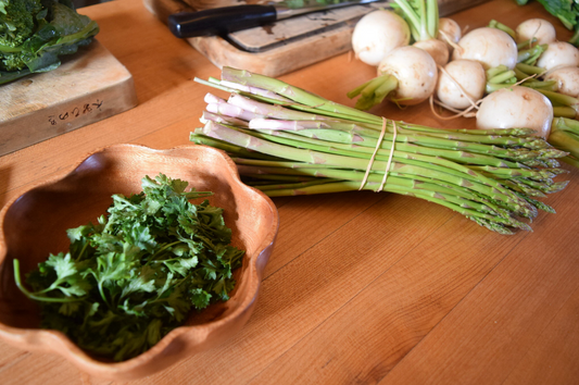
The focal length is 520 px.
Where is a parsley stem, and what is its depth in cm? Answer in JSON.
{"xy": [35, 294], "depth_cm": 25.0}
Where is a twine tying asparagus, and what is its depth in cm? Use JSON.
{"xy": [374, 157], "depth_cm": 35.2}
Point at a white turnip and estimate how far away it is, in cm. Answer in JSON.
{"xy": [516, 110], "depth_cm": 40.0}
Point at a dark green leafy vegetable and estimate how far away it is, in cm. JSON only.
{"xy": [136, 270], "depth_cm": 26.4}
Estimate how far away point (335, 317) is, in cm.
31.1
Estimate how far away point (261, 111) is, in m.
0.353
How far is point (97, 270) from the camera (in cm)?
26.3
